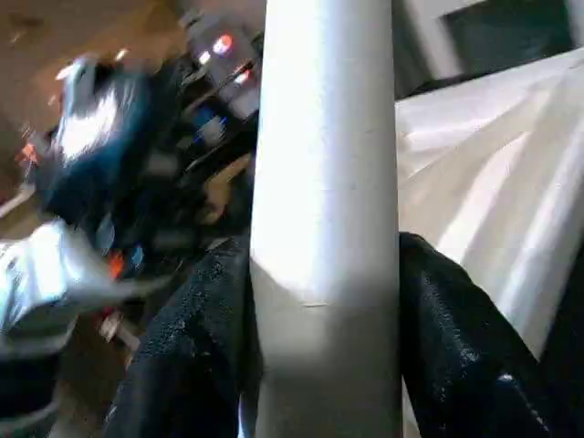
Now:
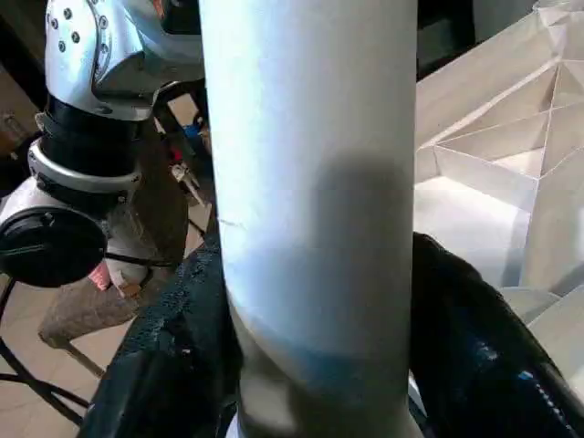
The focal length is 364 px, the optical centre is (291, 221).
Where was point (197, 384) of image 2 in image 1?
on the gripper
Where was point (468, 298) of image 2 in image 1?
on the gripper
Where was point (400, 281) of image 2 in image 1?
on the gripper
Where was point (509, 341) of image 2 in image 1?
on the gripper
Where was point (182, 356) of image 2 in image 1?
on the gripper
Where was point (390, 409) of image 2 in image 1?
on the gripper
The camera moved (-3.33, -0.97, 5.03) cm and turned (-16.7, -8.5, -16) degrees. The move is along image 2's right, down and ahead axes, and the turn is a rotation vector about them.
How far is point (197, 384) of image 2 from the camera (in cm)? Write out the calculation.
In image 1: it moves with the camera, so can't triangulate
Depth ≈ 6.6 cm
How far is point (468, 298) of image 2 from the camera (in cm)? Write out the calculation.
In image 1: it moves with the camera, so can't triangulate
Depth ≈ 7.1 cm
